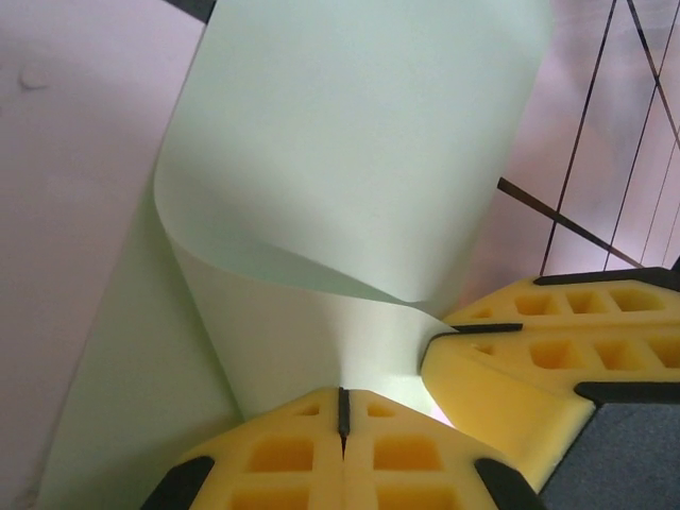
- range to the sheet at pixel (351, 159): 9 cm
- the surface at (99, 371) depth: 6 cm
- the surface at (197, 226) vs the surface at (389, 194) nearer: the surface at (197, 226)
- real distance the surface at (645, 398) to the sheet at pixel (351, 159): 7 cm
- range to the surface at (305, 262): 8 cm
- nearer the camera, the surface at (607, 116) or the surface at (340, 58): the surface at (340, 58)
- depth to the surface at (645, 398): 8 cm
